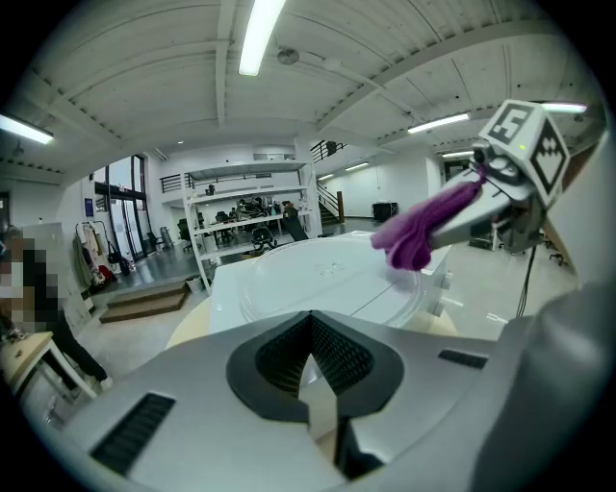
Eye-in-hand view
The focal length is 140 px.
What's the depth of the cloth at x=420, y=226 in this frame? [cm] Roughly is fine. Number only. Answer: 14
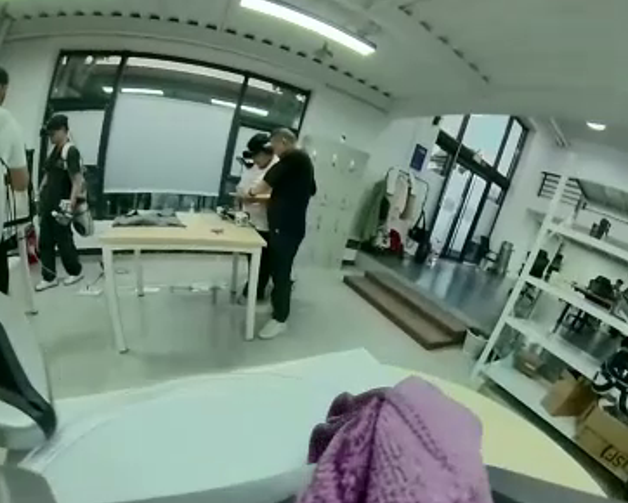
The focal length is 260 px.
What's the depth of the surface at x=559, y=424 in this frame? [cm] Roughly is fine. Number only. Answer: 96
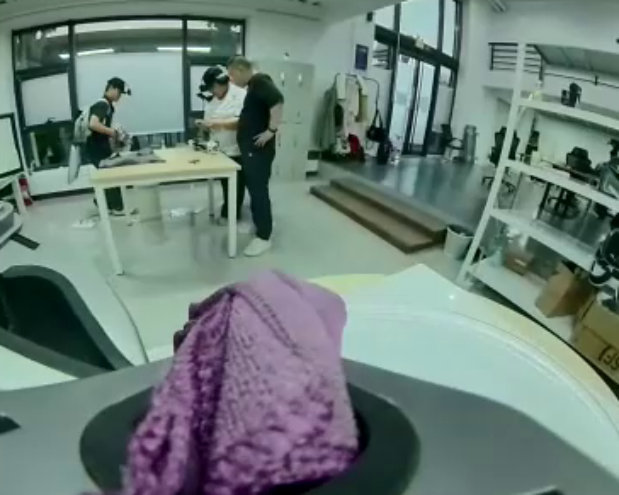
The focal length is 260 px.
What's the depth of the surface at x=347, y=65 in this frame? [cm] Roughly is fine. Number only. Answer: 395
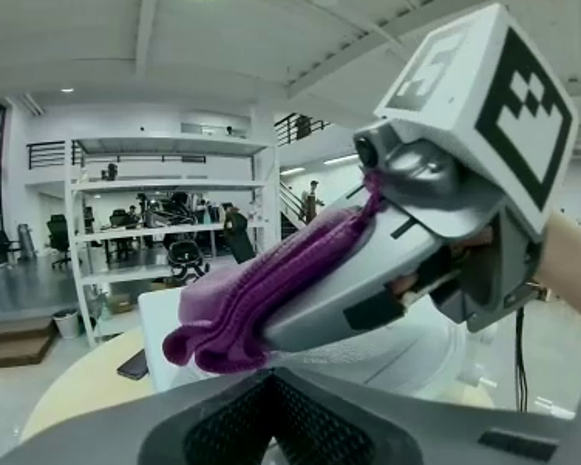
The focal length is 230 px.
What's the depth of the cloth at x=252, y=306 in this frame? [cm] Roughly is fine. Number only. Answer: 13
